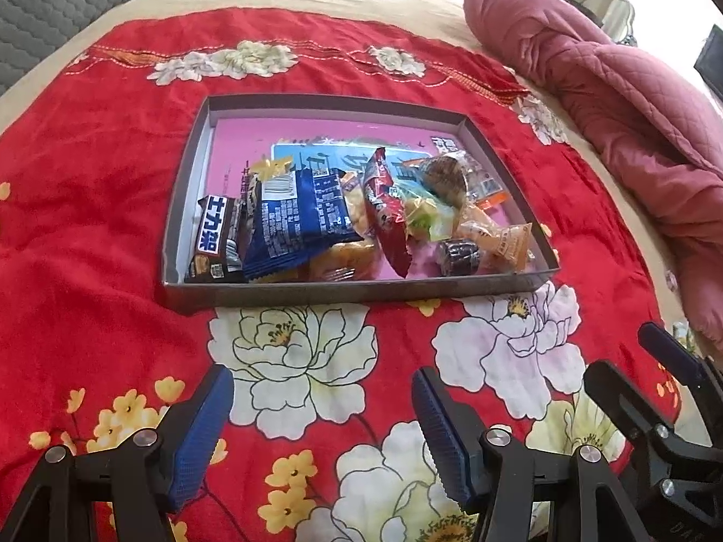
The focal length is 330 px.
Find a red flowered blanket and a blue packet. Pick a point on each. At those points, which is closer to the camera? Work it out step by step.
Red flowered blanket: pixel (84, 207), depth: about 22.8 cm
Blue packet: pixel (300, 217), depth: about 18.6 cm
Depths: 18.6 < 22.8
Closer: blue packet
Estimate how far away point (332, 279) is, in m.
0.216
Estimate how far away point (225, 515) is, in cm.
13.6
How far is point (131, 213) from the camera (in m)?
0.232
